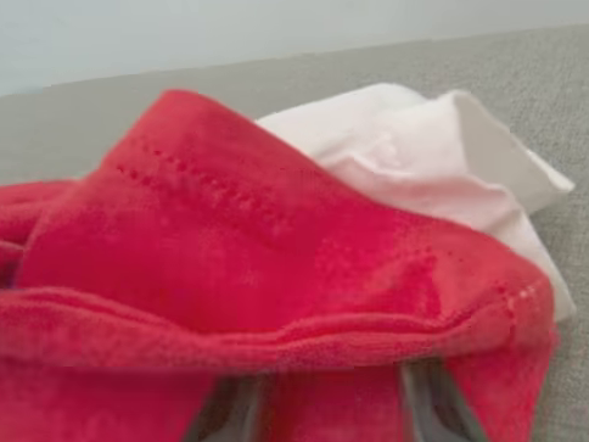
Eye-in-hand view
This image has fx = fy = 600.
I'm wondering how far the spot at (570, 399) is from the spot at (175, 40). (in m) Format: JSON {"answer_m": 0.574}
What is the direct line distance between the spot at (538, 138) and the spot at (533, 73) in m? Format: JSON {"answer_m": 0.059}
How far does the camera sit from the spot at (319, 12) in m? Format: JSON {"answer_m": 0.544}
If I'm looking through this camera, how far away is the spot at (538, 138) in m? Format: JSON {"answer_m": 0.218}
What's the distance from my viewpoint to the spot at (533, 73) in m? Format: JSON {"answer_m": 0.265}
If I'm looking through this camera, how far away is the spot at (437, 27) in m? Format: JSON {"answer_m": 0.500}
